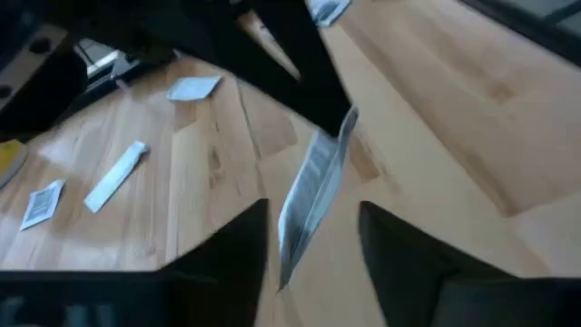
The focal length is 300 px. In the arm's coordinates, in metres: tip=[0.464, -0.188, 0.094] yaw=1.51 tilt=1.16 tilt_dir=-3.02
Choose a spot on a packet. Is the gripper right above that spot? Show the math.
Packet: at (314, 196)
Where the gripper would land: (365, 292)
Offset right in the picture ≈ 0.006 m (measured in the arm's xy plane; from this camera angle, the point appears left of the landing spot)
Offset up in the picture ≈ -0.009 m (measured in the arm's xy plane; from this camera angle, the point appears above the landing spot)
Picture right, in the arm's axes = (cos(yaw), sin(yaw)) = (cos(1.51), sin(1.51)) = (0.061, 0.998)
Picture up, in the arm's axes = (-sin(yaw), cos(yaw)) = (-0.998, 0.061)
Move = offset right × picture right + offset up × picture up = 0.006 × (0.061, 0.998) + (-0.009) × (-0.998, 0.061) = (0.009, 0.005) m
Goal = tip + move = (0.464, -0.188) + (0.009, 0.005) = (0.473, -0.183) m
Length of the move = √(0.009² + 0.005²) = 0.010 m
Lined up (within 0.02 m)? 0.010 < 0.02, so yes
